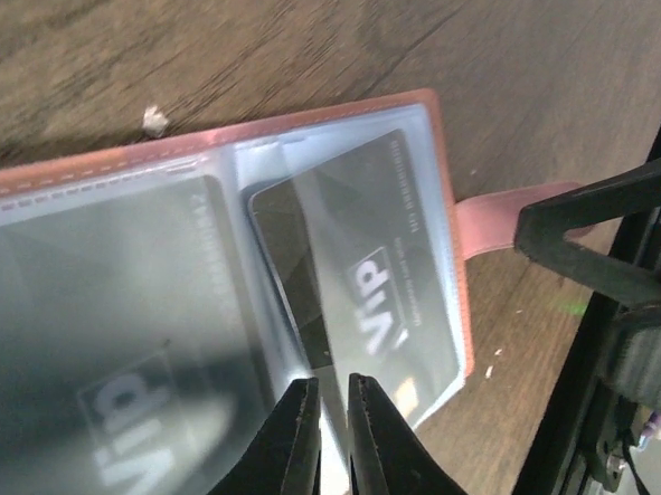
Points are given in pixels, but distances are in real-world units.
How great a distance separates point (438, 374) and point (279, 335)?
0.214 ft

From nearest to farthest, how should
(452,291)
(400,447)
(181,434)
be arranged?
(400,447) < (181,434) < (452,291)

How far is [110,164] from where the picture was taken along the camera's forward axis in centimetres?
8.0

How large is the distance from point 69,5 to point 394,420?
90 millimetres

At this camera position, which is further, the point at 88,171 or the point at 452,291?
the point at 452,291

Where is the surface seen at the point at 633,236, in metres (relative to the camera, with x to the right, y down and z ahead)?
(0.225, -0.008, 0.321)

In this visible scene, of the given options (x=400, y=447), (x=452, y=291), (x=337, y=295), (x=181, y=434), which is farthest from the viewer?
(x=452, y=291)

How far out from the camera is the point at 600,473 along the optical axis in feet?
0.896

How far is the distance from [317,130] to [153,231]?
48mm

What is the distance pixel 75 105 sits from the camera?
77 mm

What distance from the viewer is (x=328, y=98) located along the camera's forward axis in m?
0.116

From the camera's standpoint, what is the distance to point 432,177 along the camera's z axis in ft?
0.440

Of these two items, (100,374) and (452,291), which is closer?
(100,374)

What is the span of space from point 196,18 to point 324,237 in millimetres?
55

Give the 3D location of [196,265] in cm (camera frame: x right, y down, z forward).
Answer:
(-2.6, 0.4, 8.6)

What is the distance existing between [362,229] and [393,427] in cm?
5.7

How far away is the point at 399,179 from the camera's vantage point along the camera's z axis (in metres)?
0.123

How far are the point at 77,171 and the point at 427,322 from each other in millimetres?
101

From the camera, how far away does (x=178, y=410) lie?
8.4cm

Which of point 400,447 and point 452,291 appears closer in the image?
point 400,447

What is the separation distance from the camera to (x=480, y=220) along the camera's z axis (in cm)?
15.6

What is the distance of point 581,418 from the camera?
0.261m

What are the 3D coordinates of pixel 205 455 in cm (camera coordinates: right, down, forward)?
(-2.5, 4.2, 8.8)
